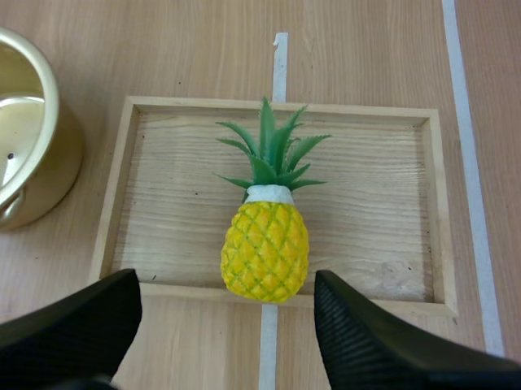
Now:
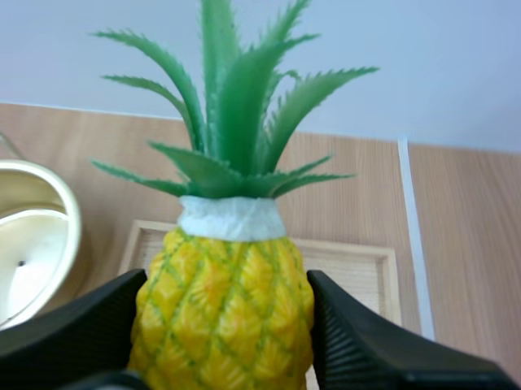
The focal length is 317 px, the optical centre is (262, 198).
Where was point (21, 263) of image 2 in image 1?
[10, 156]
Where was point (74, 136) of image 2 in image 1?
[48, 14]
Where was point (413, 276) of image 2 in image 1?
[456, 144]
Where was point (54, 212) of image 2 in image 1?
[37, 98]
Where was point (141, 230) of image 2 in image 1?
[135, 107]
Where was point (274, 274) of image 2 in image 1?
moved
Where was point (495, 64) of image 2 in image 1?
out of view
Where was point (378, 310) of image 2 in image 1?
[415, 180]
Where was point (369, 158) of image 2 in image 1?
[402, 12]
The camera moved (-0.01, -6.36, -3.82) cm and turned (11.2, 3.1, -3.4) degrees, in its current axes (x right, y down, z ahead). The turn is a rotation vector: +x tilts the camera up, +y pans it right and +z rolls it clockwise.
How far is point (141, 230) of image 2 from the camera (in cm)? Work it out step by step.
In image 1: (135, 107)
Lens distortion: small
With the camera's turn undone = (135, 107) rotated by (-11.2, -3.1, 3.4) degrees = (124, 162)
Shift in y = 162 - 230 = -68 px
Pixels from centre = 162 - 198 = -36 px
Depth = (focal length × move down - pixels from centre × move ahead) / shift = (317 × (-6.36) - (-36) × (-3.82)) / (-68) = (-2016.12 - 137.52) / (-68) = -2153.64 / (-68) = 31.7 cm
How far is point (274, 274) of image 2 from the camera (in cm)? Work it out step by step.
In image 1: it moved, so can't triangulate
Depth ≈ 9.1 cm
